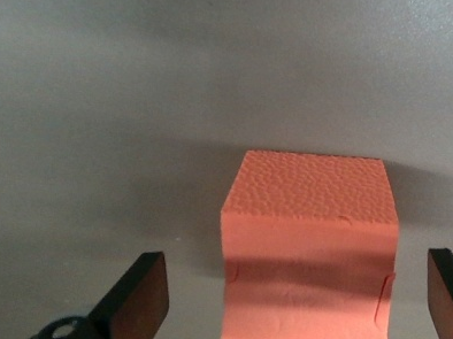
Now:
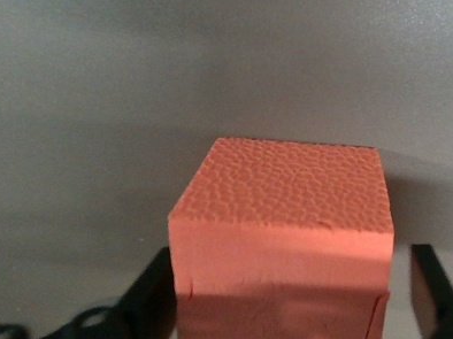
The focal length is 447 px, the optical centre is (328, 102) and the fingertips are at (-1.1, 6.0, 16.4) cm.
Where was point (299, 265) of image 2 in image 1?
[324, 248]
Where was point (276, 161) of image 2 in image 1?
[299, 169]
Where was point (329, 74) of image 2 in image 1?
[337, 95]
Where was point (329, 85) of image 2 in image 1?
[337, 105]
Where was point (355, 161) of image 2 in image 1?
[364, 170]
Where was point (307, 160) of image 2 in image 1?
[324, 169]
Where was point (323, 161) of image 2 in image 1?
[338, 169]
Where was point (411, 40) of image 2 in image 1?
[409, 69]
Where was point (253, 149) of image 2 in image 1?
[279, 160]
